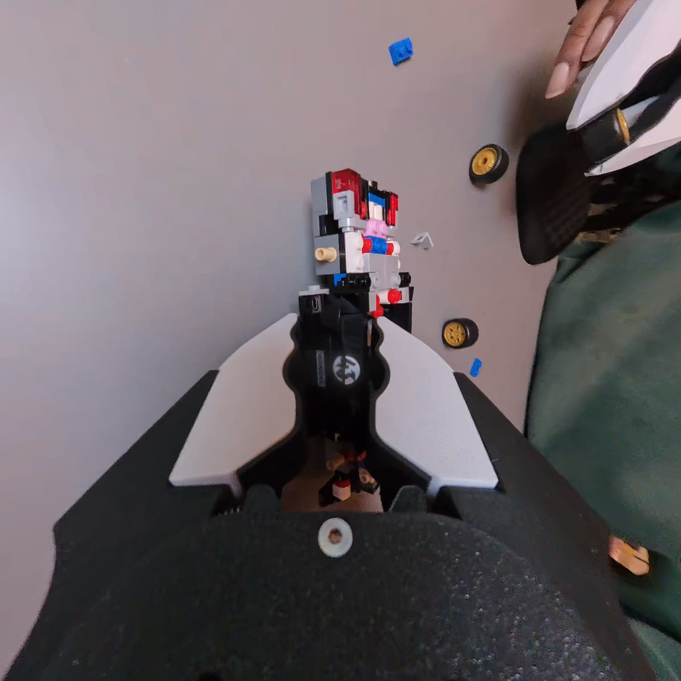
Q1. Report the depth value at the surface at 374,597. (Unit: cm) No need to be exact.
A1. 4

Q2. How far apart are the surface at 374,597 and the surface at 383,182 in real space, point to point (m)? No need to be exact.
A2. 0.18

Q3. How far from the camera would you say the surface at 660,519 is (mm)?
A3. 273

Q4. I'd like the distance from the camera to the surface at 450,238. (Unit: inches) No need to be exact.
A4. 9

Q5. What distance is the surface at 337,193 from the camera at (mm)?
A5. 116

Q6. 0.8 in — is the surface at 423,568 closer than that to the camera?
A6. No.

